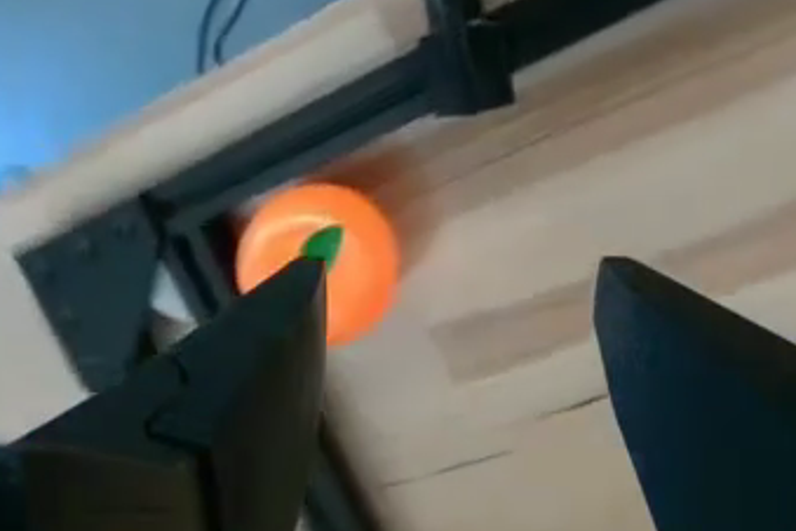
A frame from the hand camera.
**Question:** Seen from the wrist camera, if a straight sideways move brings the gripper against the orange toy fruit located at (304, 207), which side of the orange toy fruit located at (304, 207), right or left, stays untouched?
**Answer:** Left.

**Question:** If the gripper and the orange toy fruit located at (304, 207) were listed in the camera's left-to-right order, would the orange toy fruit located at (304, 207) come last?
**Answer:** No.

